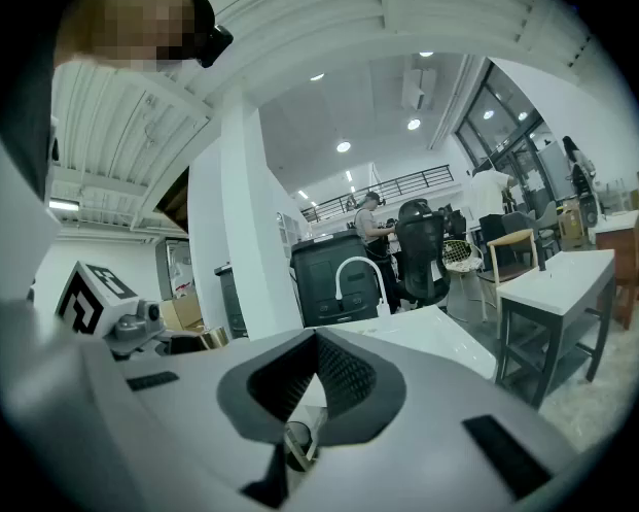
**Need depth of the point at 406,151 from the camera. Use centimeters. Digits only.**
524

**Next, the distance between the point at 453,270 and the point at 190,288. Use centimeters. Digits only.**
287

**Estimate the distance from the camera to the point at 197,284. Use centimeters. Digits only.**
120

**Compared with the point at 453,270, is the point at 437,203 closer to the camera?**
no

**Where along the depth axis is the point at 403,174, counting from the camera in centimeters? Digits only.**
539

**what is distance between the point at 437,203 and the point at 406,151
Use centimeters. Digits only.**
250

